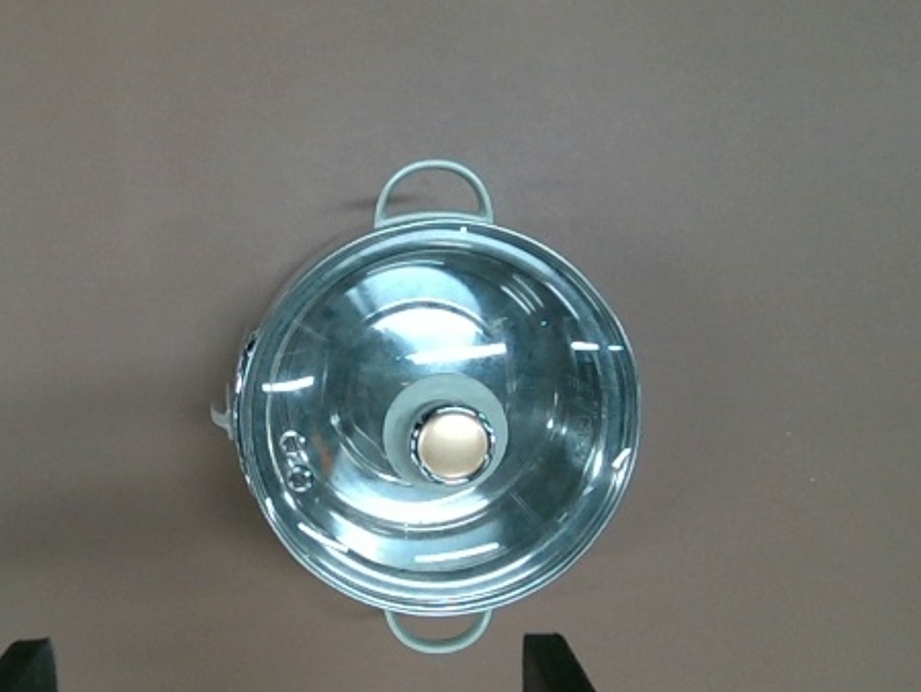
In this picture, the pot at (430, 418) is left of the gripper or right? Right
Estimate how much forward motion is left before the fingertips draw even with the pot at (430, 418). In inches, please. About 10.6 inches
